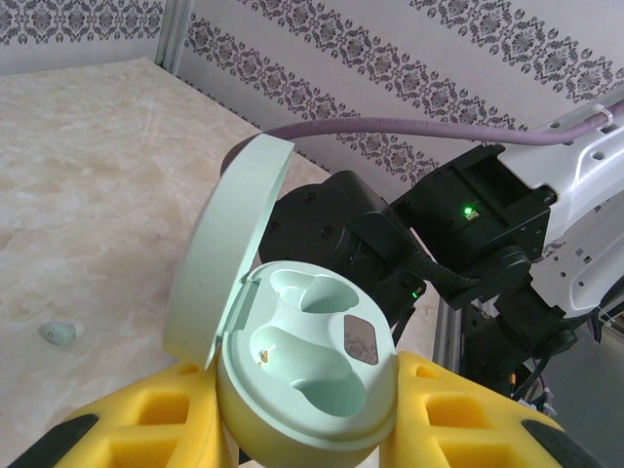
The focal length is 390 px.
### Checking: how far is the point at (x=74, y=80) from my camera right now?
60.0cm

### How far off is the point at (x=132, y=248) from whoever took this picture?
41.2cm

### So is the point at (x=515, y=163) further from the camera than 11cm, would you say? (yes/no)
Yes

